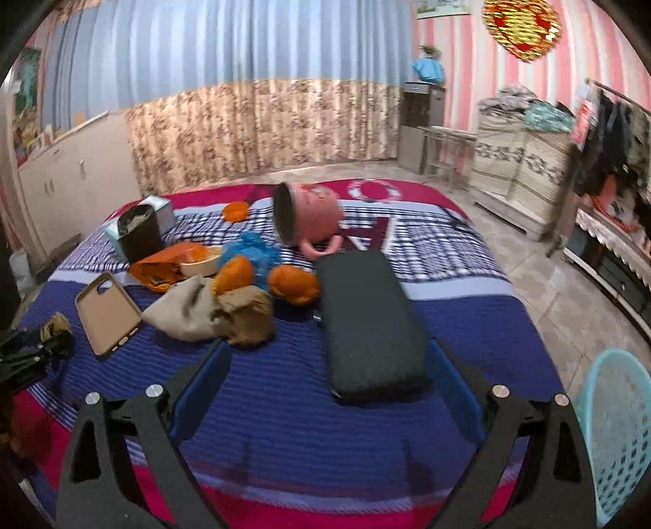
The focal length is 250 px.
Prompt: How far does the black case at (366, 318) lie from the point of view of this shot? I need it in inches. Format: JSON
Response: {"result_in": 7.7}

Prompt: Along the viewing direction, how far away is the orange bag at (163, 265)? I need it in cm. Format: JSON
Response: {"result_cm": 23.6}

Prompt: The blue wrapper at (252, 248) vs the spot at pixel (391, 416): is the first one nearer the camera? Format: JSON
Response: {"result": false}

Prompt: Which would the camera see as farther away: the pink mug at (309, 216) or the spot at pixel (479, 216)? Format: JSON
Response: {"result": "spot at pixel (479, 216)"}

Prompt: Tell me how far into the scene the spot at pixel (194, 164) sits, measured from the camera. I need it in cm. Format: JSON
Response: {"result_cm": 190.3}

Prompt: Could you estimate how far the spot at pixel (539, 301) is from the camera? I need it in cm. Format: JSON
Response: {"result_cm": 88.6}

